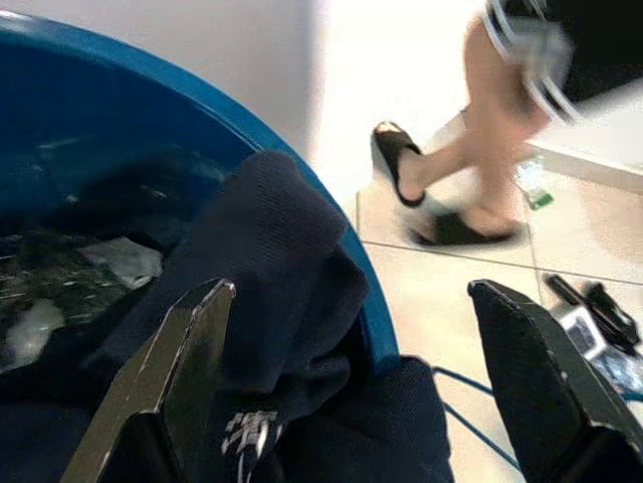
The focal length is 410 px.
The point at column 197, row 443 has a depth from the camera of 8.4 centimeters.
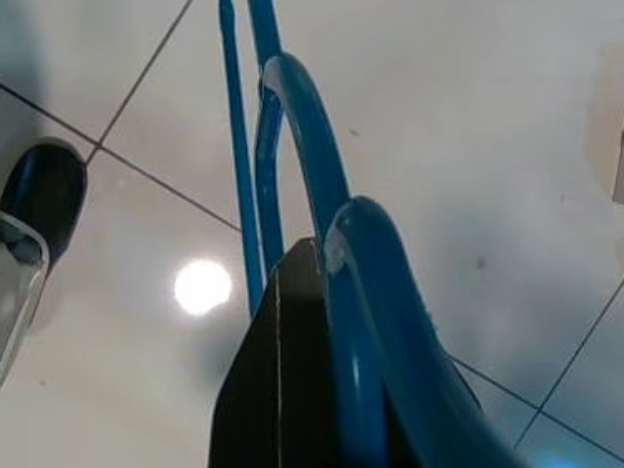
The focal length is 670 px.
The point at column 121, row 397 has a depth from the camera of 68.8 centimeters.
